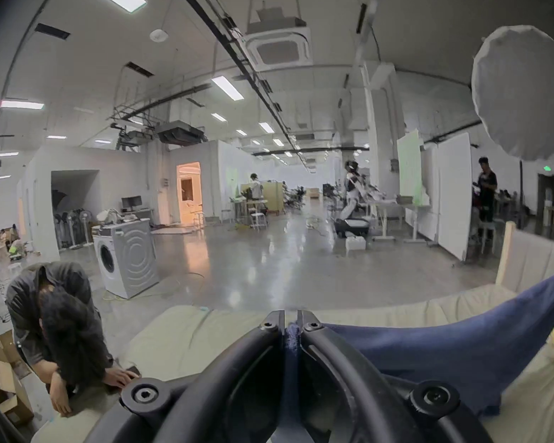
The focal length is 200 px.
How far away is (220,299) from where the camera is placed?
1.970 meters

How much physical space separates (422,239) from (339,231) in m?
1.658

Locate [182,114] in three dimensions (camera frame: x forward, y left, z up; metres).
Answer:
(5.902, 3.292, 3.652)

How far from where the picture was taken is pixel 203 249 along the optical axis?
12.775ft

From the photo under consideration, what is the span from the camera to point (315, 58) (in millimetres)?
4658

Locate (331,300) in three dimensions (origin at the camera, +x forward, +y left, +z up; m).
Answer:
(1.801, -0.512, -0.763)

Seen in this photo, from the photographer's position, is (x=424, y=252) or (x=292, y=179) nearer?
(x=424, y=252)

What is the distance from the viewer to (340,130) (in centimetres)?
658.2

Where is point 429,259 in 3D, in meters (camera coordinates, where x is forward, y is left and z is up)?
(2.364, -2.205, -0.547)

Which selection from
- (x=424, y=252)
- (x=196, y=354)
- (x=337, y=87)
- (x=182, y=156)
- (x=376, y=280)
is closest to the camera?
(x=196, y=354)

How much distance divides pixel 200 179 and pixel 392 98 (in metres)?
6.793

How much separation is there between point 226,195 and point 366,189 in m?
4.703

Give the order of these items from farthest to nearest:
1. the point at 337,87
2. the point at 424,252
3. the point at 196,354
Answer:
the point at 337,87 > the point at 424,252 > the point at 196,354

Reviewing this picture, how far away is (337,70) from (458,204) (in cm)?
550.0

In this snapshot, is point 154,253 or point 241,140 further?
point 241,140

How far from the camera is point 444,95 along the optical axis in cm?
452.5

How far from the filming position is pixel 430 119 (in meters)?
4.894

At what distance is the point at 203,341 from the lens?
0.708 meters

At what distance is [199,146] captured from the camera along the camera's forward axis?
665.5 centimetres

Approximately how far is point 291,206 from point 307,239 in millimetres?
3020

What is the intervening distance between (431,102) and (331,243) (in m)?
6.207

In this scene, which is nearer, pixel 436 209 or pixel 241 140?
pixel 436 209

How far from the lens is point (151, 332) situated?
2.416 feet
